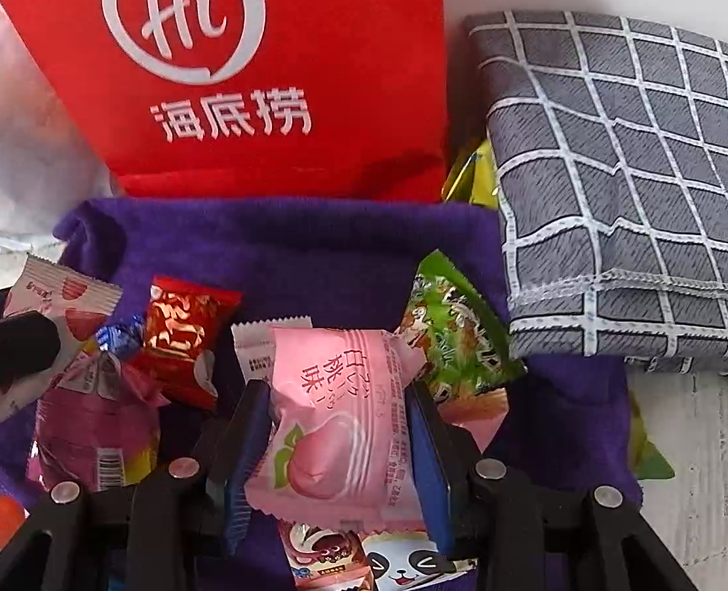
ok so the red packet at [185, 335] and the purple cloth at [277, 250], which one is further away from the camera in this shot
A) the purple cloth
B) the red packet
A
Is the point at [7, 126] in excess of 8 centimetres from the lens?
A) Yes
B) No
A
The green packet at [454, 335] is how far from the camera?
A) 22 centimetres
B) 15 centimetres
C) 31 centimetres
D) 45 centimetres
B
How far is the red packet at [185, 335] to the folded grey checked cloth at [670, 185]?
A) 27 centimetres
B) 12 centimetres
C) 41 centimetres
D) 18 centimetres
A
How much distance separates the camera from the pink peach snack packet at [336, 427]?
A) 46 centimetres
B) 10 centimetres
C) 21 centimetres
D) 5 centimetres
B
